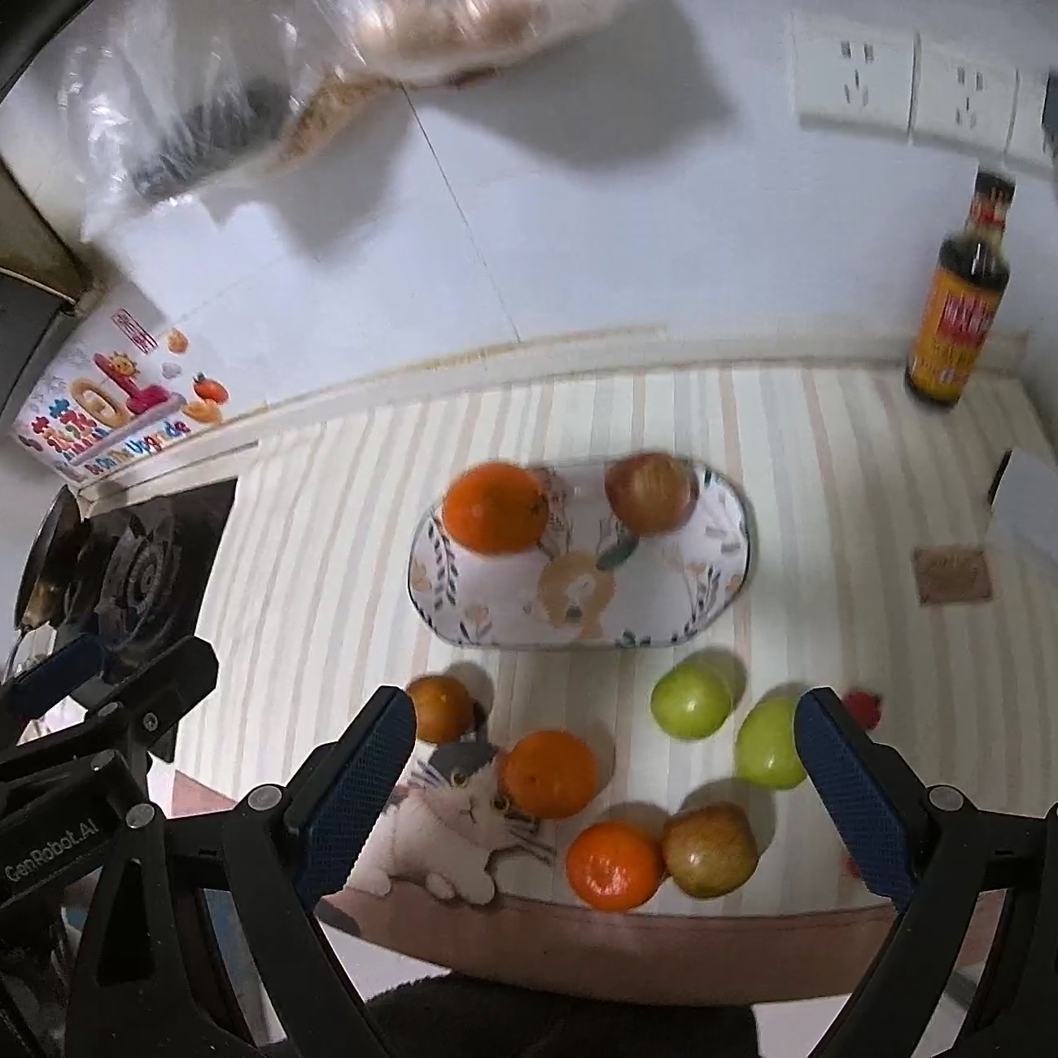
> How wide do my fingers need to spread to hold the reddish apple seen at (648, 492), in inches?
2.4 inches wide.
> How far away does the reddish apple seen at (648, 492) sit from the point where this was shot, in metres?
Roughly 0.342 metres from the viewpoint.
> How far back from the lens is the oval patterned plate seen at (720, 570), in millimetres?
It's about 361 millimetres away.
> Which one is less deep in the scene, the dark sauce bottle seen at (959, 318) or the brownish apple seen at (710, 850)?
The brownish apple is the nearer one.
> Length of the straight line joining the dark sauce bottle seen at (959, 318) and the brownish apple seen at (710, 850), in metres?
It comes to 0.427 metres.
